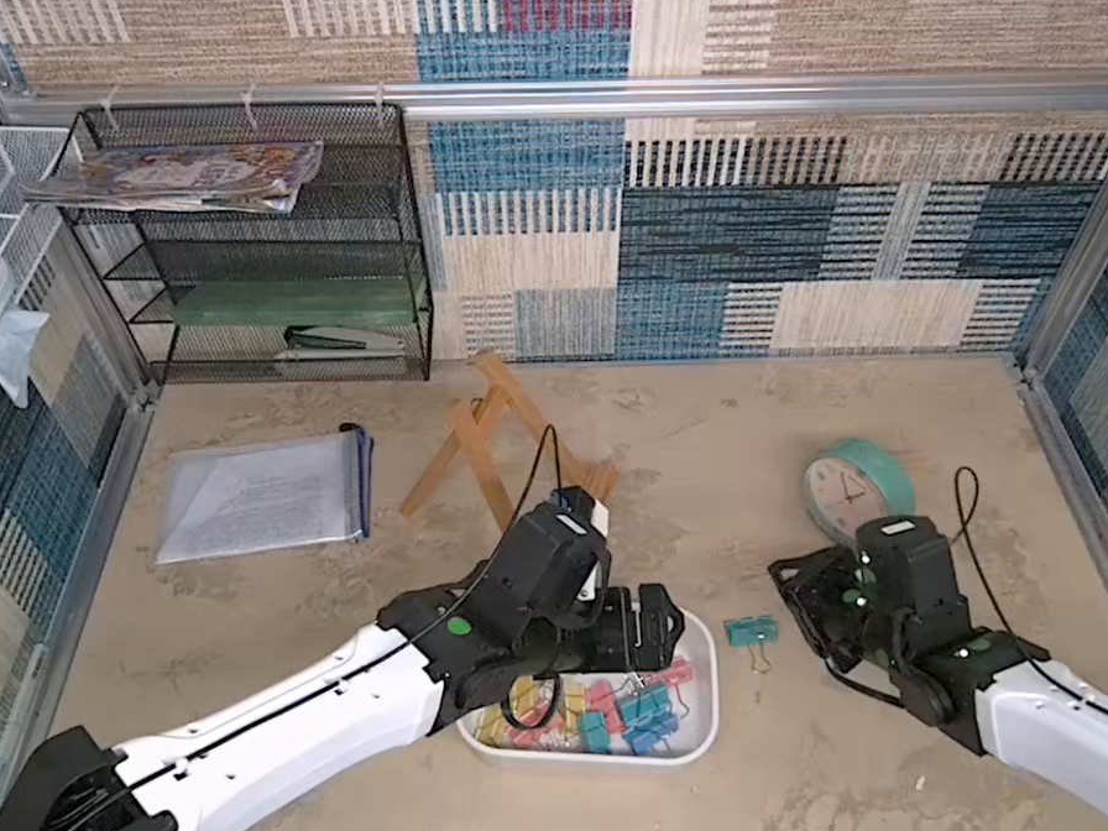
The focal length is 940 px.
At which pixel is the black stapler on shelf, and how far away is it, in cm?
(306, 338), 112.8 cm
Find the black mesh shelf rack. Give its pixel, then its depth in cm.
(333, 286), 112.2 cm
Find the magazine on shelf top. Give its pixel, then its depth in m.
(152, 176), 0.884 m
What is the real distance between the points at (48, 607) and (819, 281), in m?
0.99
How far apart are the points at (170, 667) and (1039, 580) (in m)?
0.93
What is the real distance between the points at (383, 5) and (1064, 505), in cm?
92.1
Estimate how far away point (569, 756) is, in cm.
87.0
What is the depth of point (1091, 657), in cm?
97.5
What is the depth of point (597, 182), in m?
1.06
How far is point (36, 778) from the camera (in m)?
0.45
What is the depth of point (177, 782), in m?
0.46
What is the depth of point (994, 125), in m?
1.01
